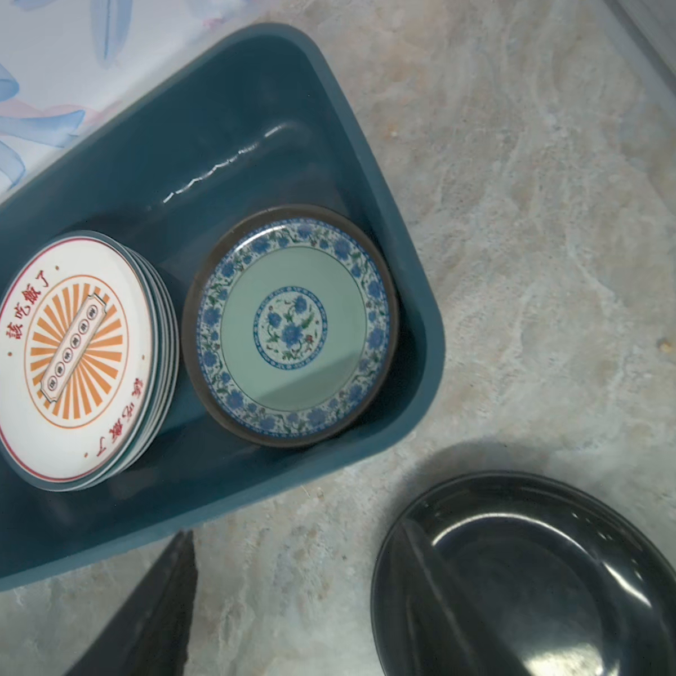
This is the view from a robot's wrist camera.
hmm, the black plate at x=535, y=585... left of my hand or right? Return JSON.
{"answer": "right"}
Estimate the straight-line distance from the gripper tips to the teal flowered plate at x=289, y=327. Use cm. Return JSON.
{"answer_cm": 18}
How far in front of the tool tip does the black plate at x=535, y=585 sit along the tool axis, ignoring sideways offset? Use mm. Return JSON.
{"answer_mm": 66}
